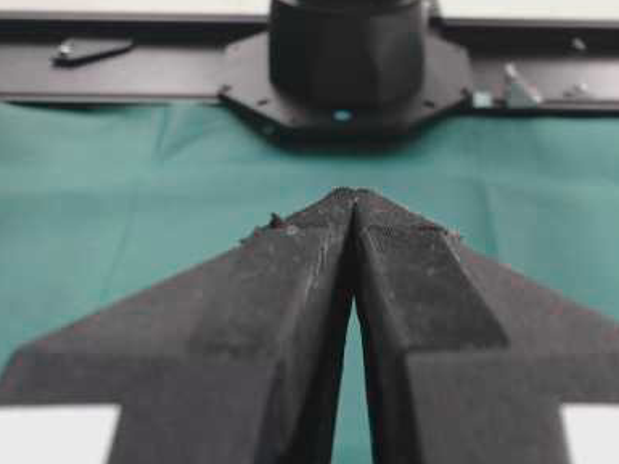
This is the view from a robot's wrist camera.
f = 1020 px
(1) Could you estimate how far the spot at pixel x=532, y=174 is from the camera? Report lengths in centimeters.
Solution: 69 centimeters
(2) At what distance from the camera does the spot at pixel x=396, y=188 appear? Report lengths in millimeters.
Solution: 671 millimeters
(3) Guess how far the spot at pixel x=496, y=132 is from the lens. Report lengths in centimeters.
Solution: 73 centimeters
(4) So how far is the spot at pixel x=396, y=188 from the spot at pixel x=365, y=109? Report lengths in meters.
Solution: 0.08 meters
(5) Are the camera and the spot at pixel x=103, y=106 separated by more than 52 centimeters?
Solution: Yes
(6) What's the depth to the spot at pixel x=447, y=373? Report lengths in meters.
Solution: 0.06 meters
